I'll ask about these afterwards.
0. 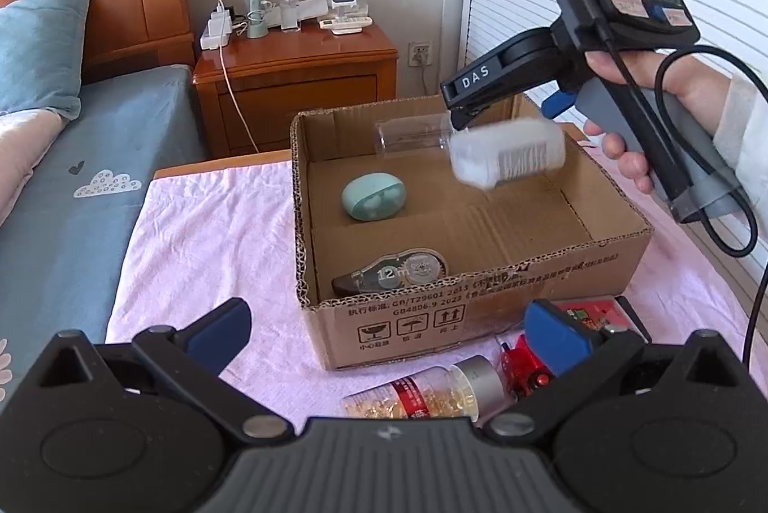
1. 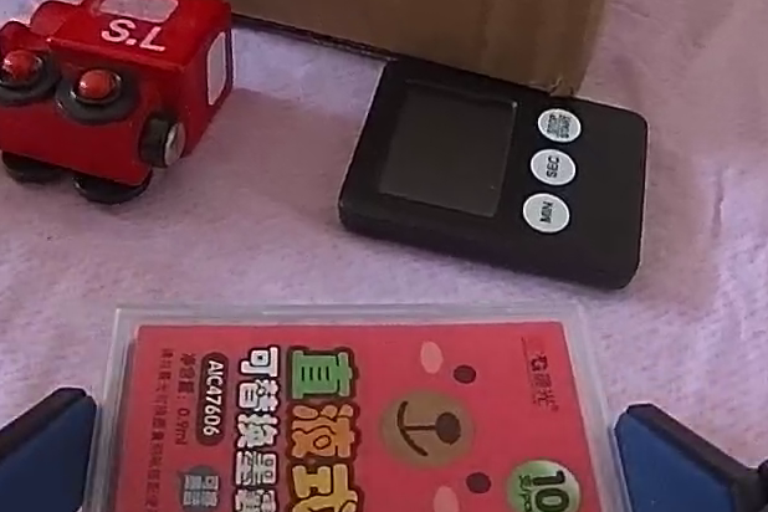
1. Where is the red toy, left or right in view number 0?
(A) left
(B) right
B
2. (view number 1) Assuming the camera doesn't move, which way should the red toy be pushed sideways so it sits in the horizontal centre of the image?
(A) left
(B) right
B
